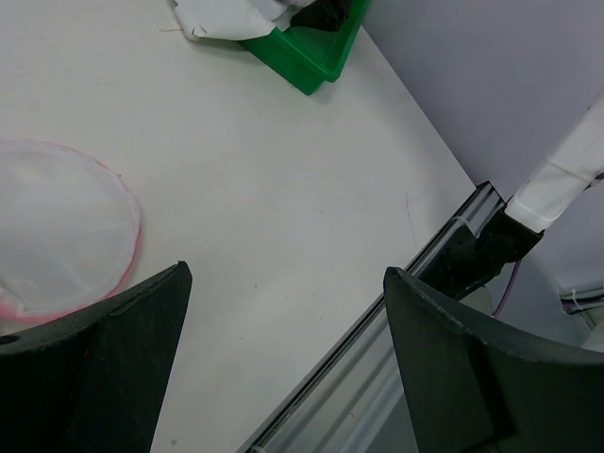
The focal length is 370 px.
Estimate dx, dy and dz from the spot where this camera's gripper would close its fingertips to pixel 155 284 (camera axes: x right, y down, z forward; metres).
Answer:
(-0.041, 0.000, -0.031)

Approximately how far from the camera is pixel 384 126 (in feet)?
2.147

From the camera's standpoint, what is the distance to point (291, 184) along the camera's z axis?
0.486m

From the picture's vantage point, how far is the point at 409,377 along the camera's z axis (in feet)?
0.385

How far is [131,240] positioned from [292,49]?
13.21 inches

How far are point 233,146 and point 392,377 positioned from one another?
345mm

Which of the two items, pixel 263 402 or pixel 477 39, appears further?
pixel 477 39

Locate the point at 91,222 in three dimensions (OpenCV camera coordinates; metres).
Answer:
(-0.192, -0.006, 0.337)

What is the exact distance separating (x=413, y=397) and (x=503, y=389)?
0.181 ft

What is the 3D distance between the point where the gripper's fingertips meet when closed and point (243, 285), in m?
0.256

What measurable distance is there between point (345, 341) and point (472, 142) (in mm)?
543

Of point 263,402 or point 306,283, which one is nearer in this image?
point 263,402

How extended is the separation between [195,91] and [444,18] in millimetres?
518

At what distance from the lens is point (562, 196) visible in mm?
433

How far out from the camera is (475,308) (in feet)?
1.937

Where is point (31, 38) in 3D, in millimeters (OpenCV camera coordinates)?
(-274, -194, 373)

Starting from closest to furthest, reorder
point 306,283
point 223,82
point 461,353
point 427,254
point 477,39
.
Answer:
point 461,353 < point 306,283 < point 223,82 < point 427,254 < point 477,39

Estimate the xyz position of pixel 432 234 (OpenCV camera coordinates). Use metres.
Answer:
(0.219, 0.009, 0.610)

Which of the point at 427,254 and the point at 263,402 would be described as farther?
the point at 427,254

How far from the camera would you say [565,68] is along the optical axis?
61.3 cm

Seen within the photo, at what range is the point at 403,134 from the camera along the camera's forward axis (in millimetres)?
680

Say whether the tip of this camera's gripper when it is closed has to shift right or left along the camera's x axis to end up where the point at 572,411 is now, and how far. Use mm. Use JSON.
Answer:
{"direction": "right", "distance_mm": 44}

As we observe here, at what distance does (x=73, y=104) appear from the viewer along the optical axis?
37.0 centimetres

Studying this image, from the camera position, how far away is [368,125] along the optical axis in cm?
63.2

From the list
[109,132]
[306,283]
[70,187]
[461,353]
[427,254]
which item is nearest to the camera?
[461,353]

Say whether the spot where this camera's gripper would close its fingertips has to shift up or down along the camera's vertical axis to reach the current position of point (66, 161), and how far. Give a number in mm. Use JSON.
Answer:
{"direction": "up", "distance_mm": 81}

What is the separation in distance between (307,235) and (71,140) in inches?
10.78
